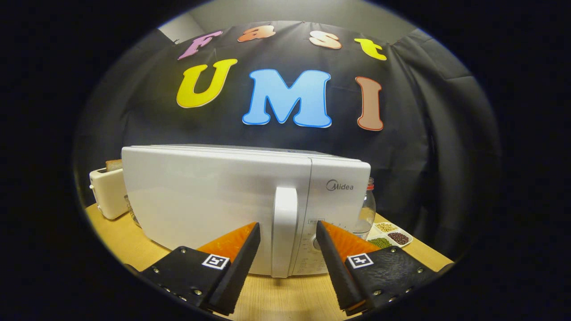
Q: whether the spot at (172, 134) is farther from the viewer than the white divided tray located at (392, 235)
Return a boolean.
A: True
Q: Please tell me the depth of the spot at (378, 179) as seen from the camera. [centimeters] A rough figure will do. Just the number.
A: 54
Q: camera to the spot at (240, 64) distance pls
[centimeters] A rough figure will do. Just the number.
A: 45
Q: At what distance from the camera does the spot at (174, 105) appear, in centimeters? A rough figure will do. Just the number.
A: 44
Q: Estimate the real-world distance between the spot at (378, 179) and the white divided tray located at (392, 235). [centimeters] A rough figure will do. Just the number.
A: 31
